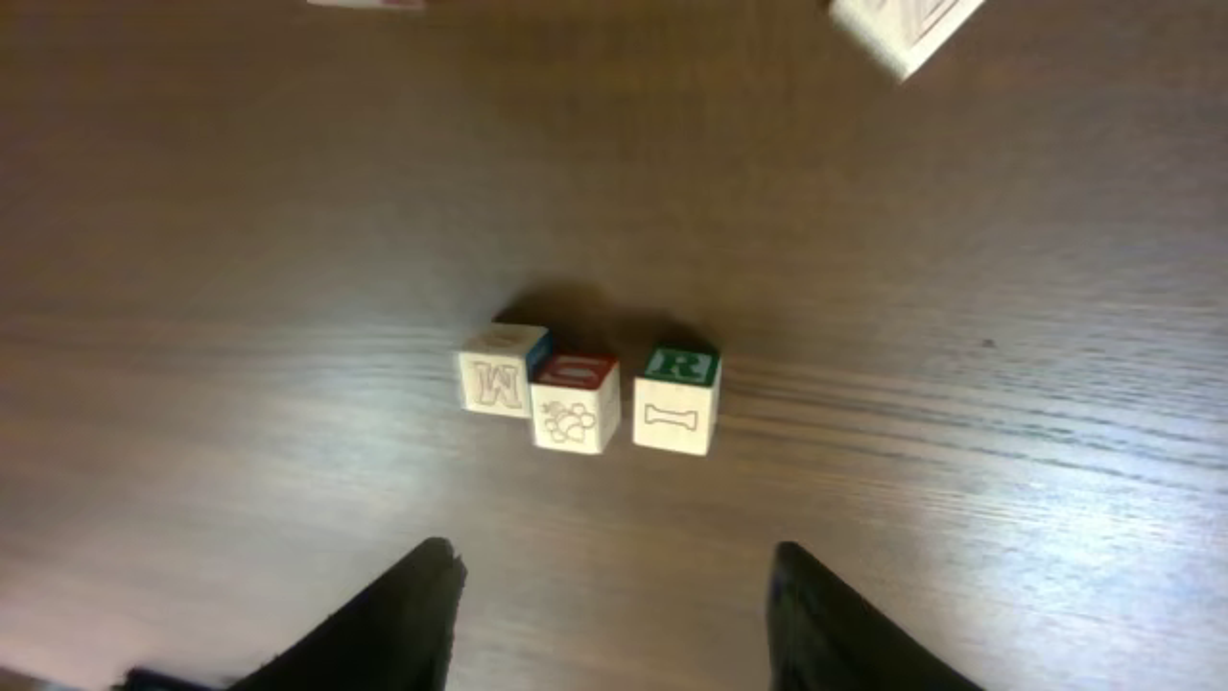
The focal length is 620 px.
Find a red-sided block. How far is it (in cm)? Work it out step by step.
Pixel: (568, 371)
Edges: (538, 372), (609, 372)
Span in the image = 609 − 538 = 71 px
True span ≈ 3.0 cm
Depth = focal length × true span ÷ span in the image = 620 × 3.0 ÷ 71 = 26.2 cm
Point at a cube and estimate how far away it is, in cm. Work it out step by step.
Pixel: (680, 381)
Edges: (670, 449), (681, 350)
Span in the image = √((681 − 670)² + (449 − 350)²) = 100 px
True span ≈ 3.9 cm
Depth = focal length × true span ÷ span in the image = 620 × 3.9 ÷ 100 = 24.2 cm
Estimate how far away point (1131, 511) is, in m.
0.233
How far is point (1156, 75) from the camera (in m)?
0.178
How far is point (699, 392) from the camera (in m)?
0.229
